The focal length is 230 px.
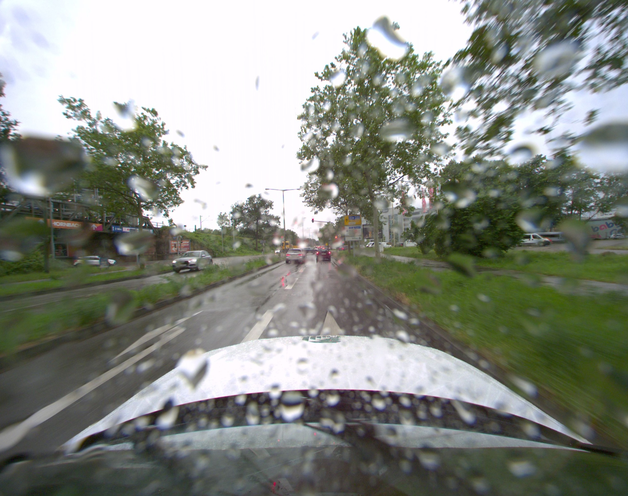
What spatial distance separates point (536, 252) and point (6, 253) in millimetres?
41115

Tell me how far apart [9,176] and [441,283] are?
1095 inches

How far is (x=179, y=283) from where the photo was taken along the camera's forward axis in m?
7.43

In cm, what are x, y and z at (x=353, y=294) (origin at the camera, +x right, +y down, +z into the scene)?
(396, 539, 2675)

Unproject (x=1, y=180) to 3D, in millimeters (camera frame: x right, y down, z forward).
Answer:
(-22090, -4553, 16369)

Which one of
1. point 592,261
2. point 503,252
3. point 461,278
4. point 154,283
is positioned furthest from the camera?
point 503,252

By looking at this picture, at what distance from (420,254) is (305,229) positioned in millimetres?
13074

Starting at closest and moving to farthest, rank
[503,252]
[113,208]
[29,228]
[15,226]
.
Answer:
[503,252], [113,208], [15,226], [29,228]

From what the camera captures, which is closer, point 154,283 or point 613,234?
point 154,283

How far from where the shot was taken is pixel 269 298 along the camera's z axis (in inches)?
274

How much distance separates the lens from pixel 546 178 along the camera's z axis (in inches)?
2239

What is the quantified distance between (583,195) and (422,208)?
44487 mm

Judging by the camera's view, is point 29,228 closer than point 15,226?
No

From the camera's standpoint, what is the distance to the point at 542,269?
1069 centimetres

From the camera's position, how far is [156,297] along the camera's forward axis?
247 inches

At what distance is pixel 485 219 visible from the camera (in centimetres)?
1683

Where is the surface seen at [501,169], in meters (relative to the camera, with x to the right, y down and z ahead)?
(3.15, -1.31, 4.05)

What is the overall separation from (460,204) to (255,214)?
234 feet

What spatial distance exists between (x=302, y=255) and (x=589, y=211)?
80.1m

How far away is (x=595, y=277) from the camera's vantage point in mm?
8532

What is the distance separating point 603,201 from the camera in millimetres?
58549

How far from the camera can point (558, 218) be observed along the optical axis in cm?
6464

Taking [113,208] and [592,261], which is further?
[113,208]
